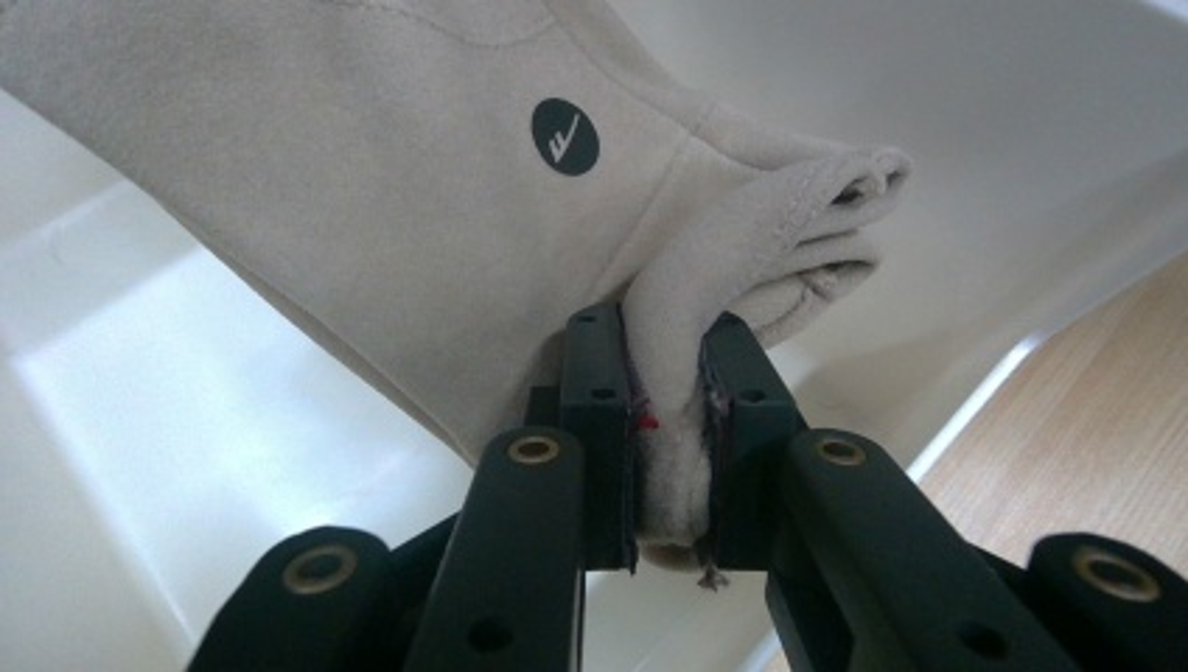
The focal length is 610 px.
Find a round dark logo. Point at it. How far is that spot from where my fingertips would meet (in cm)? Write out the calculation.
Where the fingertips would meet: at (646, 376), depth ≈ 11.4 cm
Round dark logo: at (561, 127), depth ≈ 14.5 cm
Ahead = object depth - fingertip depth = 14.5 - 11.4 = 3.1 cm
Right of the fingertips ≈ -1.7 cm
Down from the fingertips ≈ -5.7 cm
Total distance = √(ahead² + right² + down²) = √(3.1² + (-1.7)² + (-5.7)²) = 6.7 cm
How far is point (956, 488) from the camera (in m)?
0.199
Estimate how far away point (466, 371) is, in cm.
12.9
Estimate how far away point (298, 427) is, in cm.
20.5
